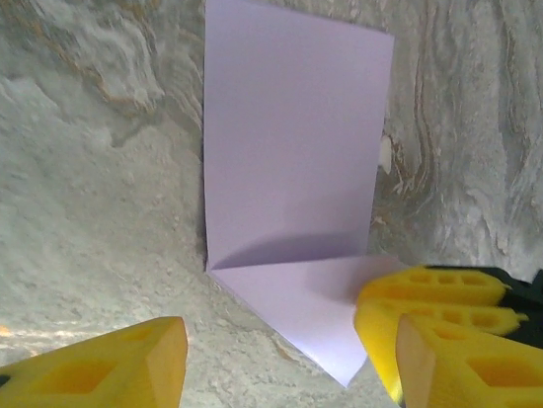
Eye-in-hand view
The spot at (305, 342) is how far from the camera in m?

Estimated at 0.200 m.

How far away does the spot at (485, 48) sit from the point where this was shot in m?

I'd estimate 0.243 m.

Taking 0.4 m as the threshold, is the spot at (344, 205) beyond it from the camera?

no

